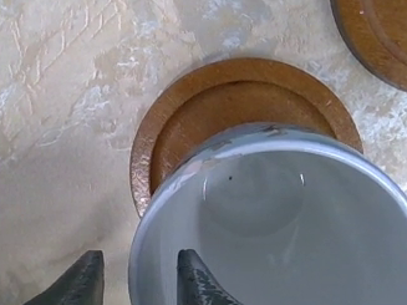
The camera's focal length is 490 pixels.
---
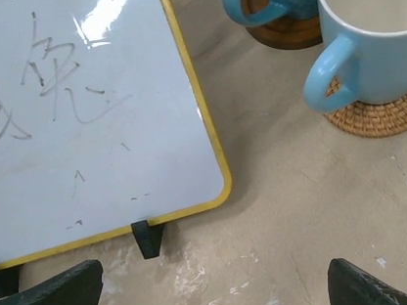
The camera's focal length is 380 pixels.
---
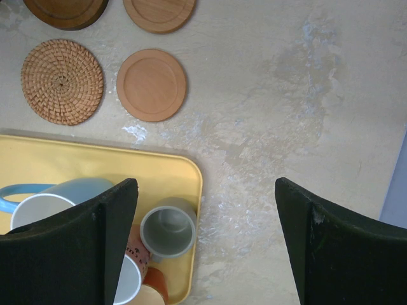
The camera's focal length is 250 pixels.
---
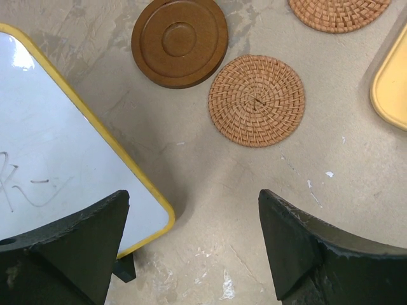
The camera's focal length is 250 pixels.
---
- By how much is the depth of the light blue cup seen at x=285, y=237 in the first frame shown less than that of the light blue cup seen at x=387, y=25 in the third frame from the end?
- 62 millimetres
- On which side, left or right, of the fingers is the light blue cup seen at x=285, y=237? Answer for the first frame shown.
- right
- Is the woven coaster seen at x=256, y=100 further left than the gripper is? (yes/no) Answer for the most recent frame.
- no
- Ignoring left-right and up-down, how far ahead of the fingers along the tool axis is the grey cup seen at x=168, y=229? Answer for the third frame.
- around 54 millimetres
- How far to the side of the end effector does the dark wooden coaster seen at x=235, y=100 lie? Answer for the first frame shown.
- right: 41 millimetres
